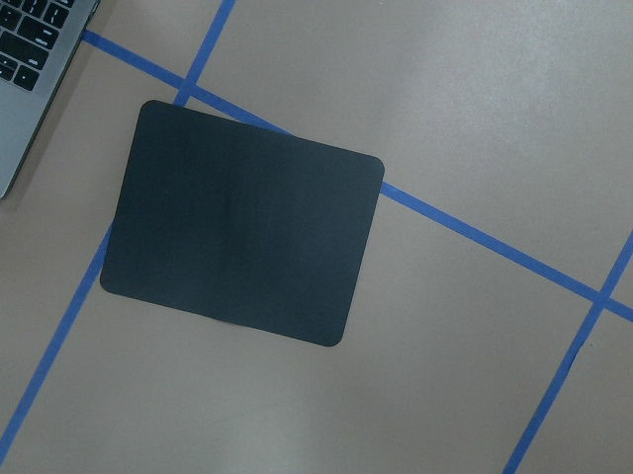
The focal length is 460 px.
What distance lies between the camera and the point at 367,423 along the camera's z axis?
1.278 ft

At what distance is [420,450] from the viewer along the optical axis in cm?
39.1

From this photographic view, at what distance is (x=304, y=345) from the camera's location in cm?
38.6

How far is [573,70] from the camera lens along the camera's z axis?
0.382 m

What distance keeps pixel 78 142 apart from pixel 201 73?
0.117m

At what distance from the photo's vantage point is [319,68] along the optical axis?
0.379 m

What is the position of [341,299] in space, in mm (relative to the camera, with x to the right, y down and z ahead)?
(21, 54, 385)

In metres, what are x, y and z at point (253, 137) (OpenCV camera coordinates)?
(-0.052, -0.081, 0.379)

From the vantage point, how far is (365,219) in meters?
0.383

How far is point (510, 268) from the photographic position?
1.269 feet

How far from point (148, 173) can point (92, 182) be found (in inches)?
1.87

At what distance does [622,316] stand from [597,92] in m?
0.192

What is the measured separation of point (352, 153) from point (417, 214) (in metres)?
0.075

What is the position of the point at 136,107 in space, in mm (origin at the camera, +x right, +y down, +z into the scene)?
(-149, -106, 377)

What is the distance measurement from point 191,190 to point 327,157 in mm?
117

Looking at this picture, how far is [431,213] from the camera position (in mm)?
384

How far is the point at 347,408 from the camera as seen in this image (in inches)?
15.30

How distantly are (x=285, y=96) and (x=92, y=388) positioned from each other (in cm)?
29.5
